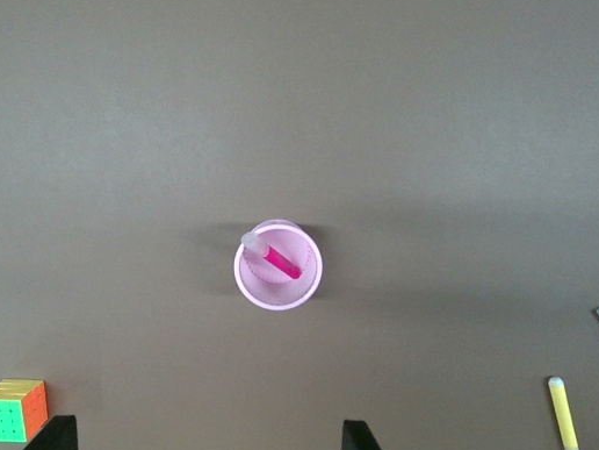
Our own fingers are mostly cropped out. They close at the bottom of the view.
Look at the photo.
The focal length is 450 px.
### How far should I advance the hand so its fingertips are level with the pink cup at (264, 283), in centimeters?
39.3 centimeters

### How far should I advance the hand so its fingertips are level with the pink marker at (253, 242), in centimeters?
29.0 centimeters

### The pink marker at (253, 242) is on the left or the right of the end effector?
right

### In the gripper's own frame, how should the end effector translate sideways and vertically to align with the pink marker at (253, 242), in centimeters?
right: 2.6 centimeters / up: 7.0 centimeters

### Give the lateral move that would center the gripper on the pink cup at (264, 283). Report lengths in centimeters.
right: 4.2 centimeters

